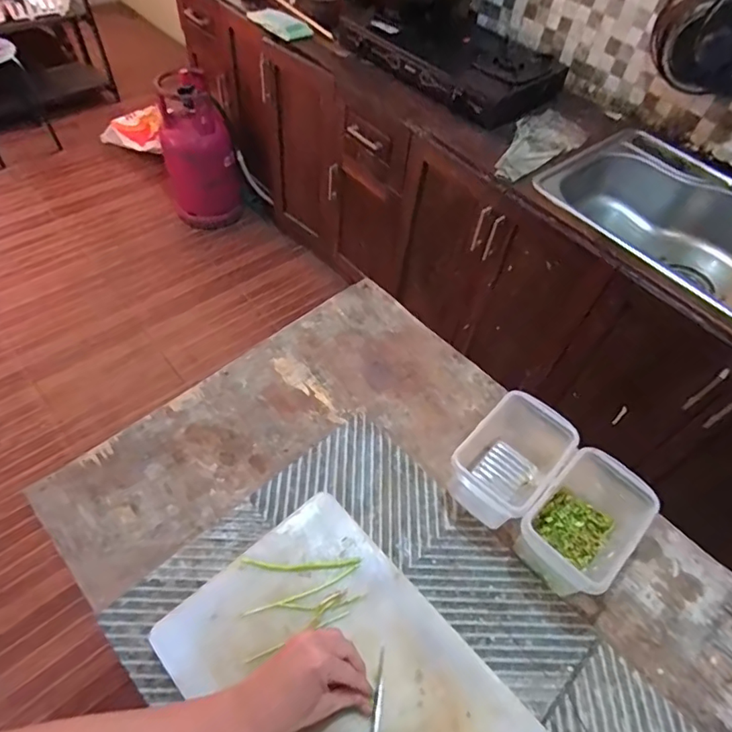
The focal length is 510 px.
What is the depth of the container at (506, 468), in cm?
66.1
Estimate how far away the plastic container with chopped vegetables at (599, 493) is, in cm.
61.4
